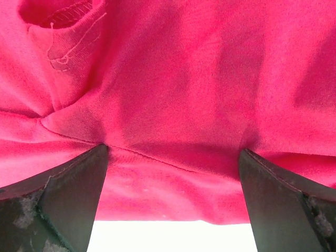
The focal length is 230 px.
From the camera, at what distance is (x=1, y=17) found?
0.368 feet

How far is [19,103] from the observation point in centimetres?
13.8

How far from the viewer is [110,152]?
0.474ft

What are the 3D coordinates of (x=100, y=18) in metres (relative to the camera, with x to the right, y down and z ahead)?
(-0.032, -0.050, 0.108)

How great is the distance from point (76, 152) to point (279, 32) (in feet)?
0.439

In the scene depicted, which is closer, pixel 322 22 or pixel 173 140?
pixel 322 22

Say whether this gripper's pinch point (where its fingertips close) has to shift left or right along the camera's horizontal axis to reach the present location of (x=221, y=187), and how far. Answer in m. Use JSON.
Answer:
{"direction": "right", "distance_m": 0.033}

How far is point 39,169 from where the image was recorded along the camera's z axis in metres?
0.165

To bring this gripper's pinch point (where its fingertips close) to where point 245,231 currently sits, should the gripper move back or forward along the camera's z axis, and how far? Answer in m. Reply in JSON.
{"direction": "forward", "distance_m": 0.052}

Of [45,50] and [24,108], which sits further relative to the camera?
[24,108]

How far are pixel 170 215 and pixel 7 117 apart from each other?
131 mm

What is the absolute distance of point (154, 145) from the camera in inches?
5.41

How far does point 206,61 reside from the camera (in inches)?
4.50

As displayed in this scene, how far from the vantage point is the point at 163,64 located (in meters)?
0.117

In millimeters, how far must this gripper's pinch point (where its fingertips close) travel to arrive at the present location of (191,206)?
48

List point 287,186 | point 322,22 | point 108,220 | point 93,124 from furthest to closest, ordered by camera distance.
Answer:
point 108,220, point 93,124, point 322,22, point 287,186

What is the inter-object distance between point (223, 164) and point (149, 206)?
0.071 m

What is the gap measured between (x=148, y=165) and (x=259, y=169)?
0.069 meters

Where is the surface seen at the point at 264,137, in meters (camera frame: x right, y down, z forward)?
(0.058, 0.007, 0.132)

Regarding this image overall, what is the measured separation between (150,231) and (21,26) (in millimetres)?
180

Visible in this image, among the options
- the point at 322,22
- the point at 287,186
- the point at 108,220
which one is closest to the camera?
the point at 287,186

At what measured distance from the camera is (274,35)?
0.348ft

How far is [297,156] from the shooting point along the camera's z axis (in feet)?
0.454

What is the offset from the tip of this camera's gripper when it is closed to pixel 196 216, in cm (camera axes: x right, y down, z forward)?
(1.8, 5.2, 2.3)

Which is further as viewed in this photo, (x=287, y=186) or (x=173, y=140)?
(x=173, y=140)

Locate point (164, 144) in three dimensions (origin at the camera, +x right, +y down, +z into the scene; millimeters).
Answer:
(-2, 11, 137)

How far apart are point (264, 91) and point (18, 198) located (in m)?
0.115
